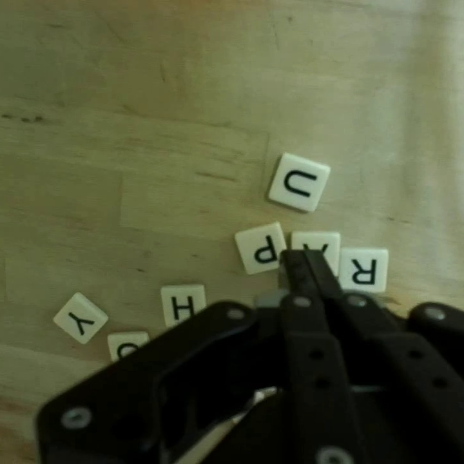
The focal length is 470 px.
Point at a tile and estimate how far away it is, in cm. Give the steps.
Location: (79, 318)
Edges: (64, 305), (96, 332)
Apparent size = sqrt((96 - 64)**2 + (332 - 305)**2) = 42 px
Physical size ~ 1.9 cm
Distance = focal length * physical size / apparent size = 470 * 1.9 / 42 = 21.3 cm
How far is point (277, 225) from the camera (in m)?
0.19
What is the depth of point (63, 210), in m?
0.20
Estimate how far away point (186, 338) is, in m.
0.11
